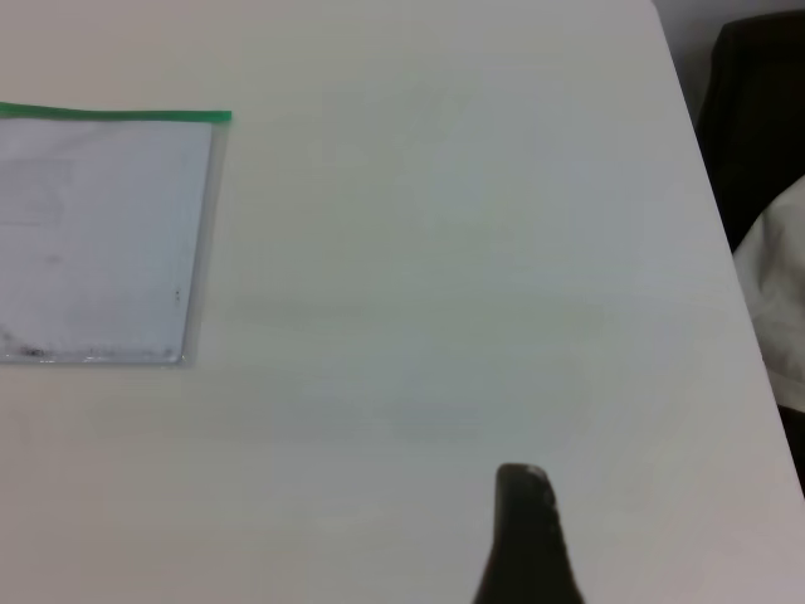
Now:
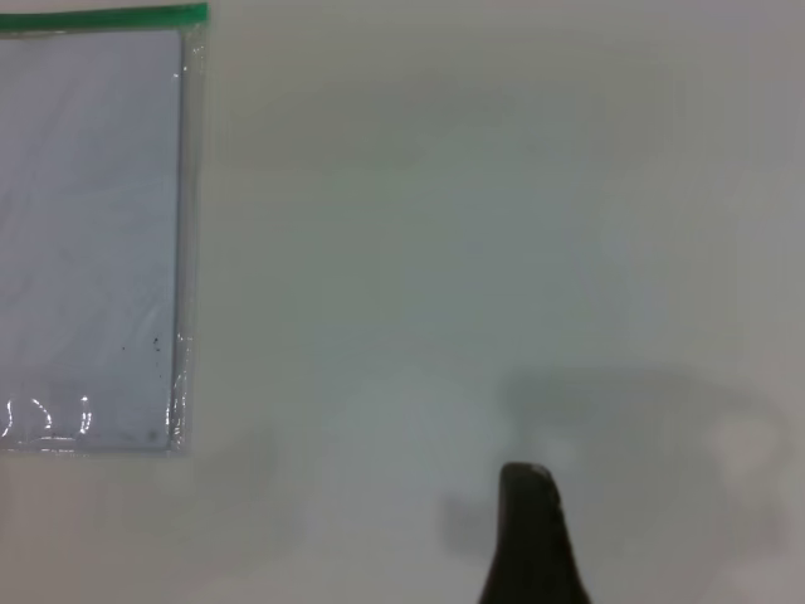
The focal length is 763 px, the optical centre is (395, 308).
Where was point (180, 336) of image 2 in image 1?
[194, 298]
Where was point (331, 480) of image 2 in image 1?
[301, 385]
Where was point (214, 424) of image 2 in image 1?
[214, 348]
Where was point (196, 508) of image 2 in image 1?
[196, 403]
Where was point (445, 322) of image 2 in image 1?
[386, 289]
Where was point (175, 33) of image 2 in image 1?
[209, 124]
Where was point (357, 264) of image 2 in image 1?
[325, 254]
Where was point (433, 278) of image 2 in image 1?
[377, 263]
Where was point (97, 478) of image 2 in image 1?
[120, 382]
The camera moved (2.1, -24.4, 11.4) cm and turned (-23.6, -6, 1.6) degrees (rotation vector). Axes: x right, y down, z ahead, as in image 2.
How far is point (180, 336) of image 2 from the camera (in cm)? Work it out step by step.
Match in image 1: (194, 298)
Lens distortion: small
Without the rotation = (194, 298) rotated by (23.6, 6, -1.6) degrees = (259, -28)
Parallax in y = -28 - 336 = -364 px
Pixels from centre = -28 - 308 = -336 px
Depth = (focal length · move down - pixels from centre · move ahead) / parallax = (763 · (-24.4) - (-336) · 11.4) / (-364) = (-18617.2 - (-3830.4)) / (-364) = -14786.8 / (-364) = 40.6 cm
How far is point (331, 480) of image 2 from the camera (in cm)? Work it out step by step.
Match in image 1: (301, 385)
Lens distortion: small
Without the rotation = (301, 385) rotated by (23.6, 6, -1.6) degrees = (378, 64)
Parallax in y = 64 - 480 = -416 px
Pixels from centre = 64 - 308 = -244 px
Depth = (focal length · move down - pixels from centre · move ahead) / parallax = (763 · (-24.4) - (-244) · 11.4) / (-416) = (-18617.2 - (-2781.6)) / (-416) = -15835.6 / (-416) = 38.1 cm
